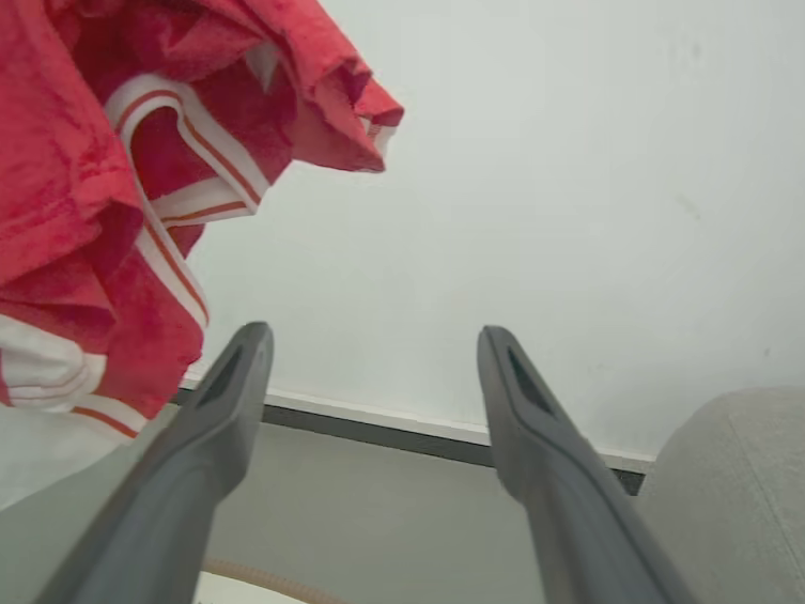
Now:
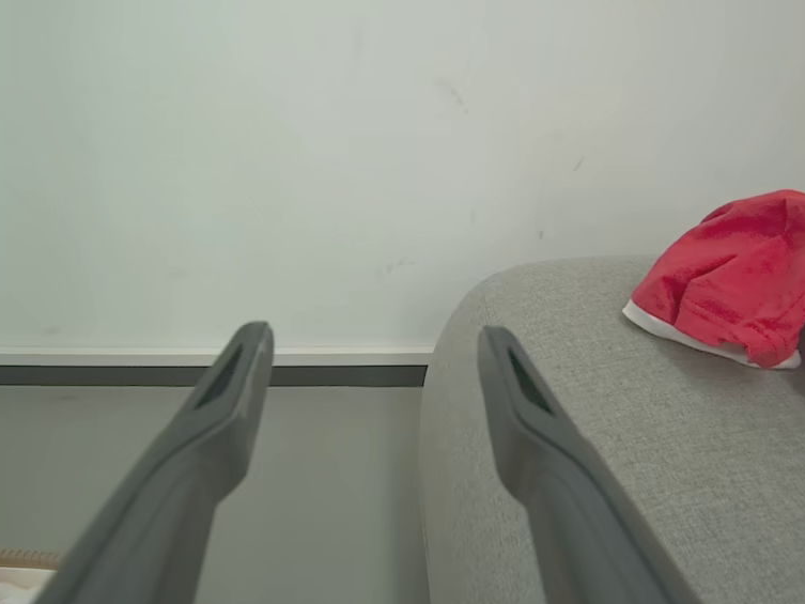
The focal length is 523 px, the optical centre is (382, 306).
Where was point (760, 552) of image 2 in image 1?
out of view
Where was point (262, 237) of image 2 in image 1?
[473, 322]
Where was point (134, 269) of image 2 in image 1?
[354, 336]
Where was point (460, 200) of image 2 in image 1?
[679, 309]
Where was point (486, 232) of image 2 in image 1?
[704, 344]
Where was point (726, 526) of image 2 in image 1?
out of view
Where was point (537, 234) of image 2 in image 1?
[760, 353]
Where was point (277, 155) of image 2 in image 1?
[502, 251]
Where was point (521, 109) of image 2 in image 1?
[757, 228]
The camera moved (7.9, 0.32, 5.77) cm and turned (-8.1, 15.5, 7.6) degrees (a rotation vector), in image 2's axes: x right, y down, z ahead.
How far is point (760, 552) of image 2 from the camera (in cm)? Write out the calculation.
In image 1: out of view, so can't triangulate
Depth by eye ~ 20.6 cm
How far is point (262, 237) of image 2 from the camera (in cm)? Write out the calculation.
In image 1: (473, 322)
Lens distortion: small
Without the rotation = (473, 322) rotated by (8.1, -15.5, -7.6) degrees = (327, 245)
Disparity in x = 327 - 262 = 65 px
Pixels from centre = 327 - 382 = -55 px
Depth = (focal length * move right - pixels from centre * move ahead) / disparity = (523 * 7.9 - (-55) * 5.77) / 65 = (4131.7 - (-317.35)) / 65 = 4449.05 / 65 = 68.4 cm
